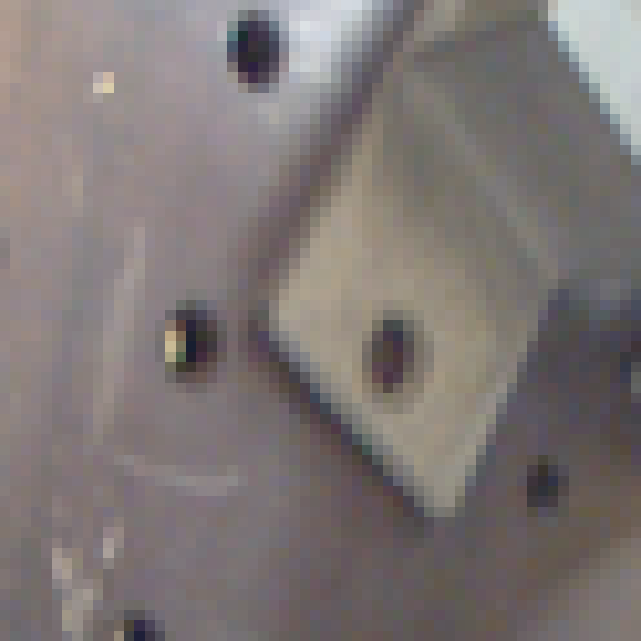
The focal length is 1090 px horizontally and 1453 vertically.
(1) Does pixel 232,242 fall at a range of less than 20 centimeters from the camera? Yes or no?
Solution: Yes
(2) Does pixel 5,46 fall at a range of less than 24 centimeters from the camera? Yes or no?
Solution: Yes
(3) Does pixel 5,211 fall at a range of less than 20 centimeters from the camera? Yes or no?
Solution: Yes
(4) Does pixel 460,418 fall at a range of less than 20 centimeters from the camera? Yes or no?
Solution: Yes
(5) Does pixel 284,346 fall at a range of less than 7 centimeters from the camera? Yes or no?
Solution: No
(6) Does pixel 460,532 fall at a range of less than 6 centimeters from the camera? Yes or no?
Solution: No
